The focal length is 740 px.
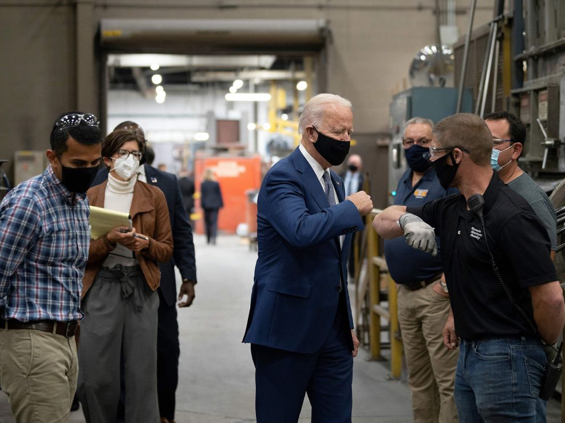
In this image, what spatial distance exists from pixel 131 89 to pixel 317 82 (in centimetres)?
1777

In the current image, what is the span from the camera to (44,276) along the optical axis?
2502 millimetres

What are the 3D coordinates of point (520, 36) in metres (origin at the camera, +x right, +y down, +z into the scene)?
(2.06, -1.52, 6.41)

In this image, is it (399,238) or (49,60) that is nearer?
(399,238)

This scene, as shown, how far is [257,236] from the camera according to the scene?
114 inches

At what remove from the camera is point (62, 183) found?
8.50ft

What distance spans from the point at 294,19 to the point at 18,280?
9660mm

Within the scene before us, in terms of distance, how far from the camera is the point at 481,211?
7.96 ft

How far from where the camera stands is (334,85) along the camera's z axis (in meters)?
11.7

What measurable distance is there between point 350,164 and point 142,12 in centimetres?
394

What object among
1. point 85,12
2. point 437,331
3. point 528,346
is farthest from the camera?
point 85,12

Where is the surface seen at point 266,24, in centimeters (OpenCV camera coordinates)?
(-24, -284, 1117)

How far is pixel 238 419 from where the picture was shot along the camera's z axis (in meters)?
4.86

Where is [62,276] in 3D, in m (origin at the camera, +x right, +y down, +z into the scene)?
(-0.76, 0.23, 2.54)

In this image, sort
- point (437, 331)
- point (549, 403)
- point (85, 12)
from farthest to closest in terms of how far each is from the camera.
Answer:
1. point (85, 12)
2. point (549, 403)
3. point (437, 331)

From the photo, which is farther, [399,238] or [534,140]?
[534,140]

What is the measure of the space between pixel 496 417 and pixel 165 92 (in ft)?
90.0

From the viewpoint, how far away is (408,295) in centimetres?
401

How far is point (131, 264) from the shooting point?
3611mm

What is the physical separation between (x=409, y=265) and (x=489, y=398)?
4.98ft

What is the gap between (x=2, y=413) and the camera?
483cm

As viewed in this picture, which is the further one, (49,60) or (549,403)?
(49,60)

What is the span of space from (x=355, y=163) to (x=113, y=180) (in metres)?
7.78
